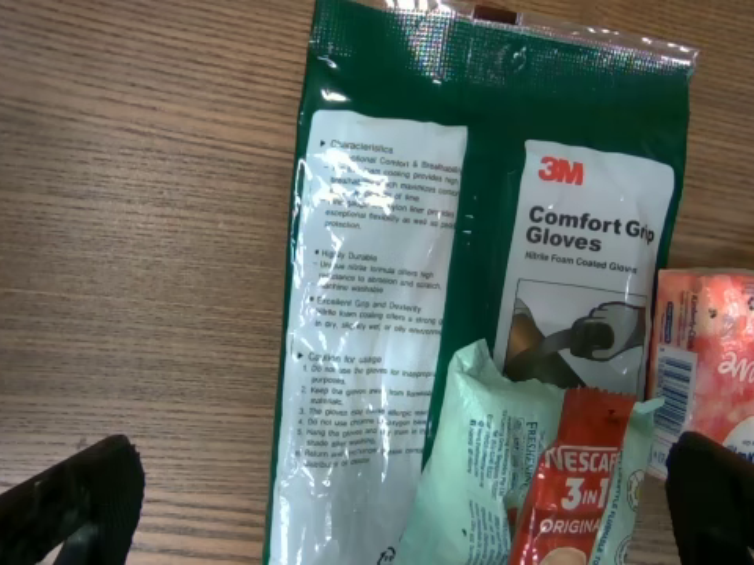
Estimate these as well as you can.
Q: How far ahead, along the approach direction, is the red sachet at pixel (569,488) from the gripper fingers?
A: approx. 0.024 m
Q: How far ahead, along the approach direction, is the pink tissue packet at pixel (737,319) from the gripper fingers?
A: approx. 0.072 m
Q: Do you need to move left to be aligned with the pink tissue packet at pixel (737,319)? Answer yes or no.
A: no
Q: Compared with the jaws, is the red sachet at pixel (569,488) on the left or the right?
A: right
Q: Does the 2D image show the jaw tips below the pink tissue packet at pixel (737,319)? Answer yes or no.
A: yes
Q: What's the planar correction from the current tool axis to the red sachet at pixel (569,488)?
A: right by 0.043 m, then down by 0.033 m
